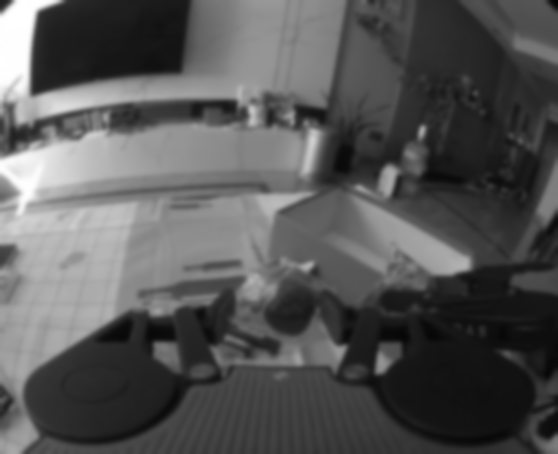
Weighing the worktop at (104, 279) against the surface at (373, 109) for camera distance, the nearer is the worktop at (104, 279).
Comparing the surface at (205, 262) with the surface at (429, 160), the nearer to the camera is the surface at (205, 262).
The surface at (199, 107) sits 1749 millimetres from the camera.
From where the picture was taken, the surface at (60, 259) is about 364 millimetres away.
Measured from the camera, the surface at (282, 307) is 134 millimetres away.
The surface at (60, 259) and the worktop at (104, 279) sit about 131 millimetres from each other.
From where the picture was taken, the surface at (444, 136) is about 2235 millimetres away.
